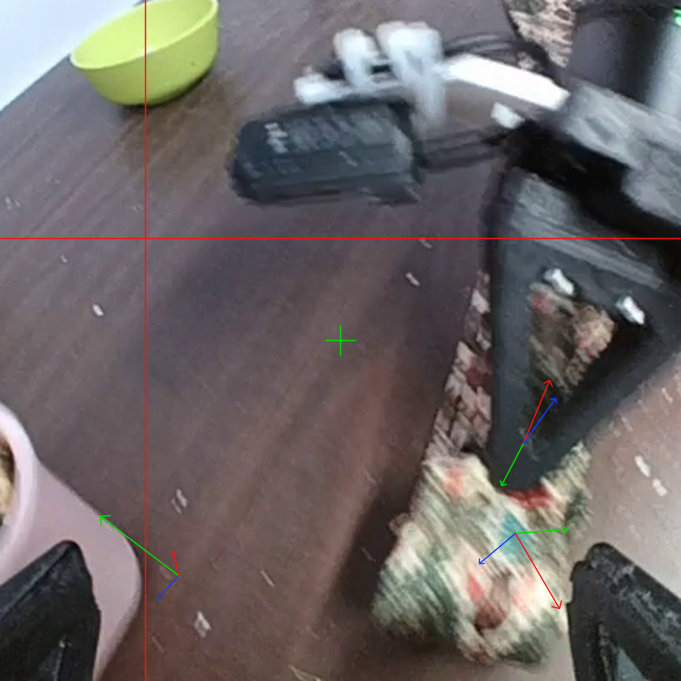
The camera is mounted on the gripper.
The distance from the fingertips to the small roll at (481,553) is 6.0 centimetres.
